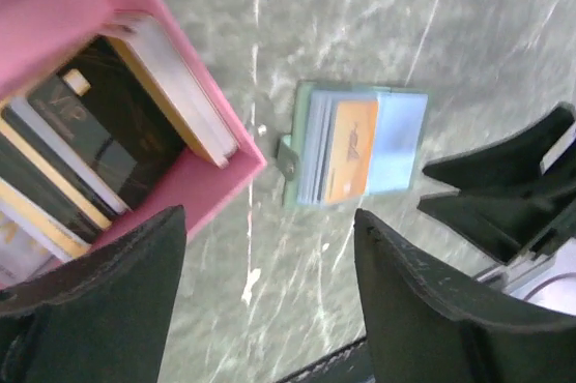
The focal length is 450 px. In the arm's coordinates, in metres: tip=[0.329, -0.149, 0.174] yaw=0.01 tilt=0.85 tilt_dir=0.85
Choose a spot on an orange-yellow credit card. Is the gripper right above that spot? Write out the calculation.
Orange-yellow credit card: at (356, 112)
Spot straight below the gripper: (130, 138)
Error right in the image ≈ 0.187 m
Error up in the image ≈ -0.005 m, after correcting for the viewing angle (in raw pixels, the point is above the landing spot)
Image right, in the arm's axes = (cos(yaw), sin(yaw)) = (cos(0.01), sin(0.01)) = (1.000, 0.010)
Image up, in the arm's axes = (-sin(yaw), cos(yaw)) = (-0.010, 1.000)
Move = error right × image right + error up × image up = 0.187 × (1.000, 0.010) + (-0.005) × (-0.010, 1.000) = (0.187, -0.003) m
New position = tip + move = (0.329, -0.149) + (0.187, -0.003) = (0.516, -0.152) m
Distance to move = √(0.187² + (-0.003)²) = 0.187 m
Lined up (within 0.02 m)? 0.187 ≥ 0.02, so no
